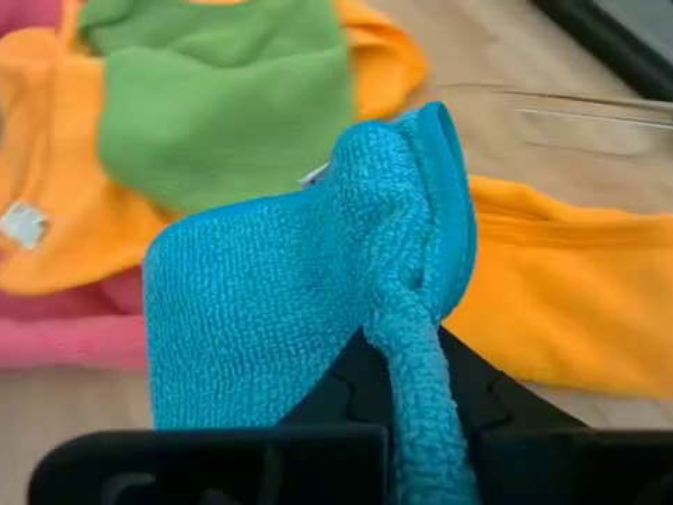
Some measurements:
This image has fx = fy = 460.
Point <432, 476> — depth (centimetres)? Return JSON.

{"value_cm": 6.1}

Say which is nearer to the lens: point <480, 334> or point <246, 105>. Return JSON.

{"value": "point <480, 334>"}

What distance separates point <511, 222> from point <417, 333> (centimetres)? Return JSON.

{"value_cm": 18.2}

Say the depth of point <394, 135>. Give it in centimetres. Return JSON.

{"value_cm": 12.7}

